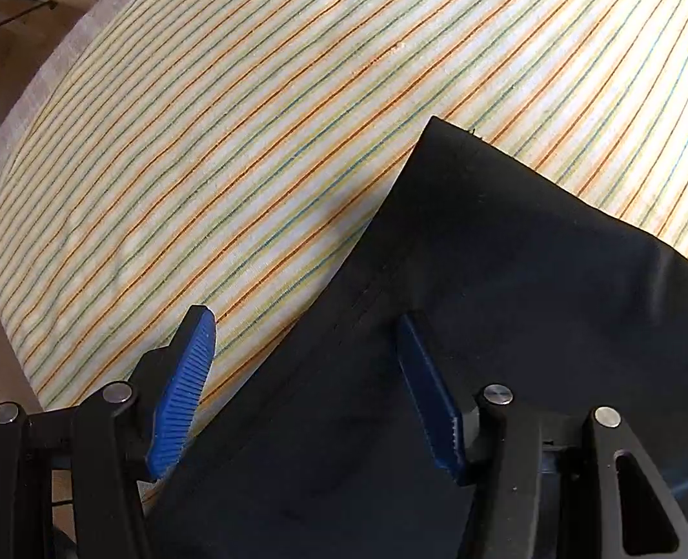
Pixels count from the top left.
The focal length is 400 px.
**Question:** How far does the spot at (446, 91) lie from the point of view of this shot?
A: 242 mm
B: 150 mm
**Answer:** B: 150 mm

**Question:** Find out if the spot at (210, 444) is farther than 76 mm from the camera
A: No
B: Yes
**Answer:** B: Yes

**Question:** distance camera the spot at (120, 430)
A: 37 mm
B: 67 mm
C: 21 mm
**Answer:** B: 67 mm

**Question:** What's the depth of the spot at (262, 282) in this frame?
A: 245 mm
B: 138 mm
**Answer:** B: 138 mm

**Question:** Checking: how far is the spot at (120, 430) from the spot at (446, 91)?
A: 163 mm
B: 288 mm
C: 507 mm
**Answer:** A: 163 mm

